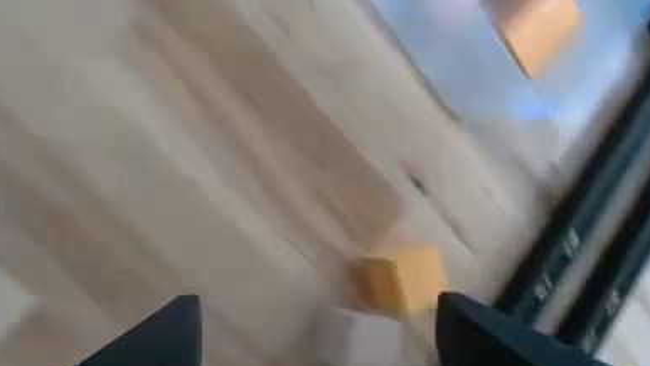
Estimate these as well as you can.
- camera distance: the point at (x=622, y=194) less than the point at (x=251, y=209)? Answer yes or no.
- No
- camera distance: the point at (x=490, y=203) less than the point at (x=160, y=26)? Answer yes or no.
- No
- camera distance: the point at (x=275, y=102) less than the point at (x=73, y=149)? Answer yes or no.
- No
